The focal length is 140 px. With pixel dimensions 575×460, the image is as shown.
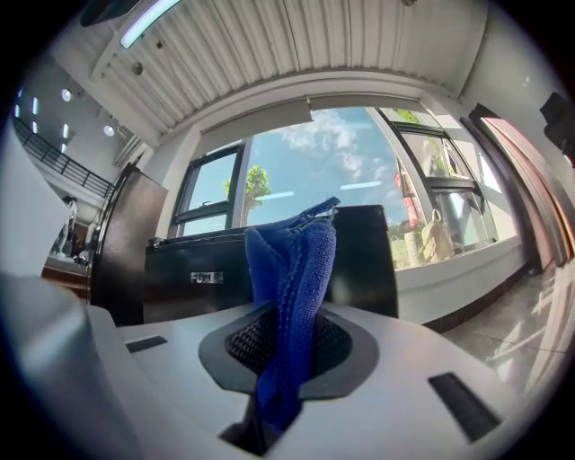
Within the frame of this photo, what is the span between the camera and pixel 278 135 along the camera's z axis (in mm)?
1357

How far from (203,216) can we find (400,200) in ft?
6.257

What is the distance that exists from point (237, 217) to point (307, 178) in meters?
0.709

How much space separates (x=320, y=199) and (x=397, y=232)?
683 millimetres

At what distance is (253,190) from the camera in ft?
4.013

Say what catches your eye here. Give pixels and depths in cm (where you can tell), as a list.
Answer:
- cloth (291, 296): 8.3 cm
- fridge (198, 278)

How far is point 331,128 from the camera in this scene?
1.252 metres

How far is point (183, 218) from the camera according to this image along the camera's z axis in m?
1.330

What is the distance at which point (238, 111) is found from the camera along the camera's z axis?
154.3 cm

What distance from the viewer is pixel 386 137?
3.631 feet

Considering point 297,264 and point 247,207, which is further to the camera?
point 247,207

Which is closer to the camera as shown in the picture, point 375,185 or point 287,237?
point 287,237

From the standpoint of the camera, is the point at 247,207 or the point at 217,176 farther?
the point at 217,176

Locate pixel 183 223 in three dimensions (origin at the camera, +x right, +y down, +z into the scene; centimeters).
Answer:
(-129.9, -9.6, 138.2)

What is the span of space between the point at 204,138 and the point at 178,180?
0.808 meters

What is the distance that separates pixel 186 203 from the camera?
1.446 m

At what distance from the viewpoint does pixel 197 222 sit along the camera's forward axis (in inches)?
52.30

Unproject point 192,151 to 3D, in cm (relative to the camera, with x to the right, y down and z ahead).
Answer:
(-147.5, -119.4, 158.7)
